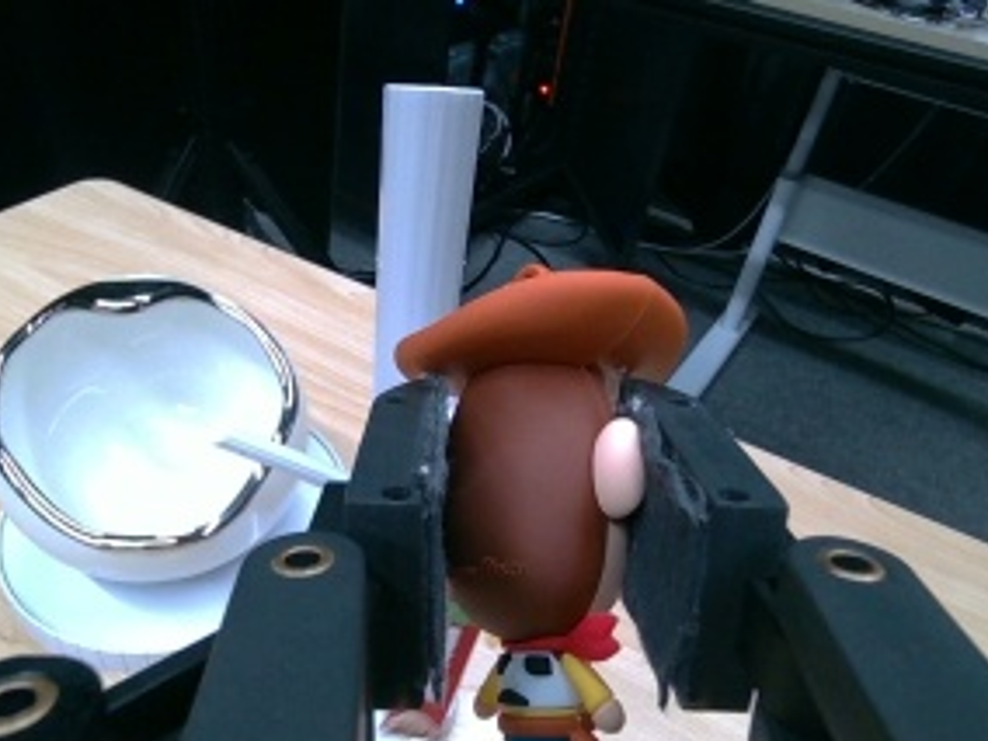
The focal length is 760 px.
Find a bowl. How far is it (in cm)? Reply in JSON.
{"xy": [140, 373], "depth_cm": 36.3}
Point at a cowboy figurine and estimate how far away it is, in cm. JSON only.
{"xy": [537, 349], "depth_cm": 10.0}
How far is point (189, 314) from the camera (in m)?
0.337
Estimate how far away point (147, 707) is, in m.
0.066
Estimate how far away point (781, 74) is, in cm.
169.2
